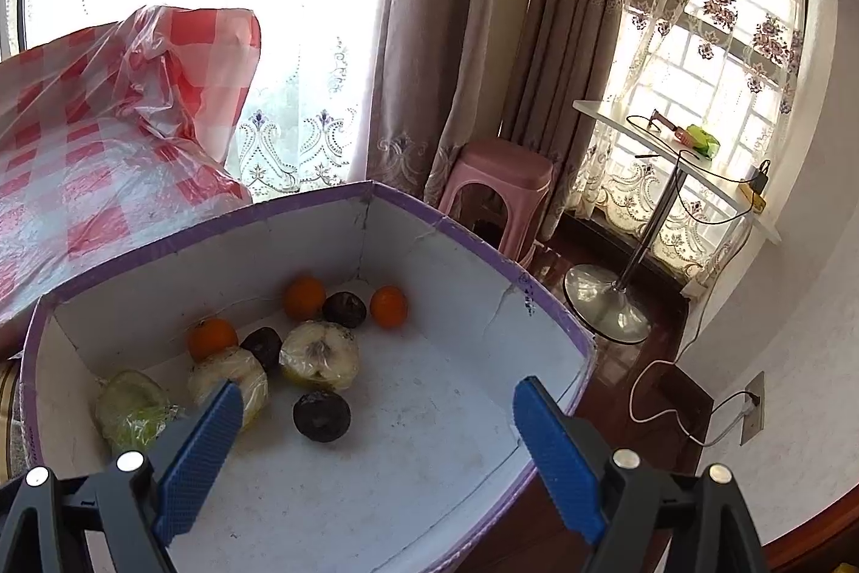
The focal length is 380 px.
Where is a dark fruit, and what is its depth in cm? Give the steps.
Position in the image: (321, 414)
Edge pixels: (293, 416), (350, 416)
Span in the image = 350 - 293 = 57 px
Real span: about 4.1 cm
Distance from the camera = focal length * real span / span in the image = 380 * 4.1 / 57 = 27.3 cm
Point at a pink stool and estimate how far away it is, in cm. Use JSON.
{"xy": [517, 173], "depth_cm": 98.4}
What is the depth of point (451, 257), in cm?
30.2
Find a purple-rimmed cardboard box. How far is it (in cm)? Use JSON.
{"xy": [308, 535], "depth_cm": 20.6}
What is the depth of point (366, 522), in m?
0.219
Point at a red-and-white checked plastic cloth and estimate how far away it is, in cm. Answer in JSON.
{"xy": [85, 148], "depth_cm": 35.6}
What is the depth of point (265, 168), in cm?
109.7
